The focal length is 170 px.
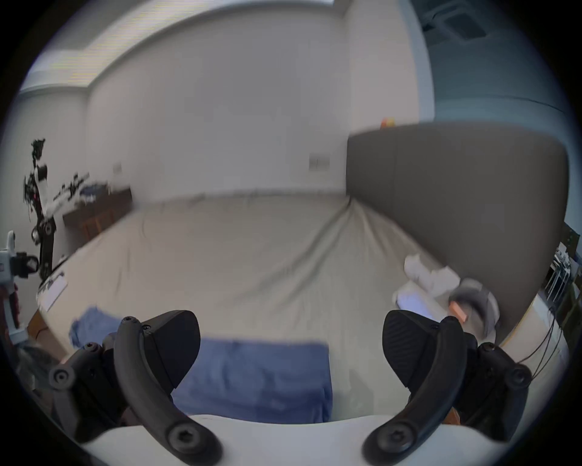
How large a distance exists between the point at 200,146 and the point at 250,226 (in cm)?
103.3

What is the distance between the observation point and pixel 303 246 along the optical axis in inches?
24.45

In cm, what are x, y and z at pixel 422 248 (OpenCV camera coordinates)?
(52.4, 5.9, 55.8)

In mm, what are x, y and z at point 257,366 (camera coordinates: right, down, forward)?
(-59, 237, 246)

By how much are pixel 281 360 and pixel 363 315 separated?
0.207m

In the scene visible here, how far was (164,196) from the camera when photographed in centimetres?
139.8

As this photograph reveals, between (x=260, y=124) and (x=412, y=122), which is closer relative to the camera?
(x=412, y=122)

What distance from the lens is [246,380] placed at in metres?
0.218

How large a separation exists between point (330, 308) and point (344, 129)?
1.435m

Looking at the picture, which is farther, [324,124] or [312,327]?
[324,124]

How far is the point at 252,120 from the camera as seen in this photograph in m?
1.198

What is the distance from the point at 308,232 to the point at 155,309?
2.026 feet

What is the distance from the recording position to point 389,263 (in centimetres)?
50.5

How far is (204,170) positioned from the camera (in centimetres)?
134.3

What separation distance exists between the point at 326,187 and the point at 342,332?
52.84 inches

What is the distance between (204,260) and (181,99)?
4.986 ft

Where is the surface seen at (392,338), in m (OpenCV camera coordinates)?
(0.056, 0.058, 0.073)

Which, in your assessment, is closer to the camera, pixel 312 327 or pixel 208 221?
pixel 312 327

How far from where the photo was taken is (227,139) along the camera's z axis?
4.085ft

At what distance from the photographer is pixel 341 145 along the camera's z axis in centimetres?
132.1

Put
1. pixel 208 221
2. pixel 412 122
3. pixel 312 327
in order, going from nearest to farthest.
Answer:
pixel 312 327 < pixel 412 122 < pixel 208 221

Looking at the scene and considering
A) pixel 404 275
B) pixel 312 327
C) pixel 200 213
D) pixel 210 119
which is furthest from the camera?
pixel 210 119

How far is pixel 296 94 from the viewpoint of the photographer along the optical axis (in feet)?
3.659
